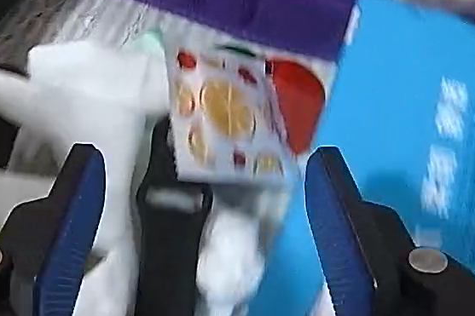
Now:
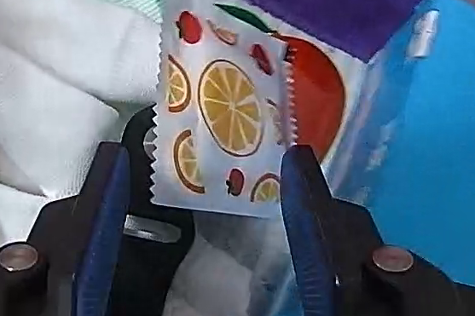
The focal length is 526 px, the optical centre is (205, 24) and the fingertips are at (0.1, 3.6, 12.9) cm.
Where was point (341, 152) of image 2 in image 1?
[318, 131]
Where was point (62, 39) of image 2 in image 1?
[103, 79]
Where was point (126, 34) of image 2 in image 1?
[146, 70]
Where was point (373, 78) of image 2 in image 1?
[335, 72]
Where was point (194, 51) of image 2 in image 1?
[193, 75]
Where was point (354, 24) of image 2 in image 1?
[318, 37]
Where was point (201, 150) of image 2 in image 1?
[208, 140]
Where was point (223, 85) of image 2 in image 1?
[219, 95]
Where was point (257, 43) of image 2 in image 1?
[242, 65]
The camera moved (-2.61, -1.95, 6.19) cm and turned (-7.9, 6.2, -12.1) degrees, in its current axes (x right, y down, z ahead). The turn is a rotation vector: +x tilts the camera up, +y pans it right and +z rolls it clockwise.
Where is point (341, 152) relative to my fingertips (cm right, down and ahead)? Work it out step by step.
Same point in image 1: (318, 131)
Lens distortion: small
With the camera's turn undone = (318, 131) rotated by (7.9, -6.2, 12.1) degrees = (242, 71)
Shift in x = 242 − 341 = -99 px
Pixels from centre = 242 − 205 = 37 px
Depth = (focal length × move right − pixels from centre × move ahead) / shift = (526 × (-2.61) − 37 × 6.19) / (-99) = (-1372.86 − 229.03) / (-99) = -1601.89 / (-99) = 16.2 cm
Right of the camera ≈ 4.4 cm
Down from the camera ≈ 4.1 cm
Offset = (right, down, depth) − fingertips = (4.4, 4.1, 16.2) − (0.1, 3.6, 12.9) = (4.3, 0.5, 3.3) cm
Is that point where the fingertips would close? no
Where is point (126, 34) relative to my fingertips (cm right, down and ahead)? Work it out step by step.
Same point in image 1: (146, 70)
Lens distortion: small
With the camera's turn undone = (146, 70) rotated by (7.9, -6.2, 12.1) degrees = (87, -22)
Shift in y = -22 − 34 = -56 px
Pixels from centre = -22 − 24 = -46 px
Depth = (focal length × move down − pixels from centre × move ahead) / shift = (526 × (-1.95) − (-46) × 6.19) / (-56) = (-1025.7 − (-284.74)) / (-56) = -740.96 / (-56) = 13.2 cm
Right of the camera = (x − centre x) × depth / focal length = (126 − 205) × 13.2 / 526 = -2.0 cm
Down from the camera = (y − centre y) × depth / focal length = (34 − 24) × 13.2 / 526 = 0.3 cm
Offset = (right, down, depth) − fingertips = (-2.0, 0.3, 13.2) − (0.1, 3.6, 12.9) = (-2.1, -3.3, 0.3) cm
Is that point where the fingertips would close? no
